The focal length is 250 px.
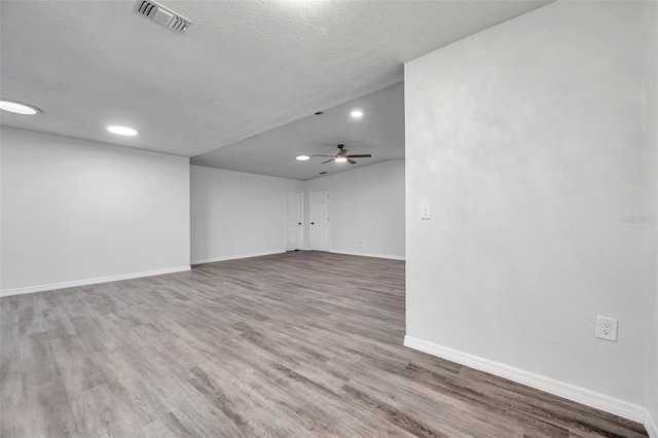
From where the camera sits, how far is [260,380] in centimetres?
173

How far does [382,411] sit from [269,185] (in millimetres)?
7578

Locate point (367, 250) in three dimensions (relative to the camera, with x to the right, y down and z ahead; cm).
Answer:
(119, 97, 764)

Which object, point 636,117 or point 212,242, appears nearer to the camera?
point 636,117

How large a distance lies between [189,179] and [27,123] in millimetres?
2587

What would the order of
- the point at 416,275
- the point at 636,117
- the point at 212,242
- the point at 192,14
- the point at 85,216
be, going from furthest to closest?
the point at 212,242 > the point at 85,216 > the point at 416,275 > the point at 192,14 > the point at 636,117

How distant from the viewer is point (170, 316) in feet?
9.52

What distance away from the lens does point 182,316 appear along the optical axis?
2.91m

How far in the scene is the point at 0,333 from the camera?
2.49 meters

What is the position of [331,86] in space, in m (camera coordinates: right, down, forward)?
(0.03, -1.38, 2.59)

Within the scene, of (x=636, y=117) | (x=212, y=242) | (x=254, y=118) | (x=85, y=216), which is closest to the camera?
(x=636, y=117)

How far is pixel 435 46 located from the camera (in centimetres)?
195

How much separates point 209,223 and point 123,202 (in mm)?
2203

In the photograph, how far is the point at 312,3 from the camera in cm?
153

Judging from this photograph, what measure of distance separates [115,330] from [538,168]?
155 inches

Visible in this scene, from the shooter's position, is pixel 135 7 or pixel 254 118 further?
pixel 254 118

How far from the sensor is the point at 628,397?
4.51 feet

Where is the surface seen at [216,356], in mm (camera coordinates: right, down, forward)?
(-928, 1132, 2047)

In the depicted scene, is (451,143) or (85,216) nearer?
(451,143)

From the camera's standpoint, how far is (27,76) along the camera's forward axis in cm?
229

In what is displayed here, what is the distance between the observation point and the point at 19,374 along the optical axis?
183 centimetres

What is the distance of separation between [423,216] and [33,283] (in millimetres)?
5754

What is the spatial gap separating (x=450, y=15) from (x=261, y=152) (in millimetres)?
4747
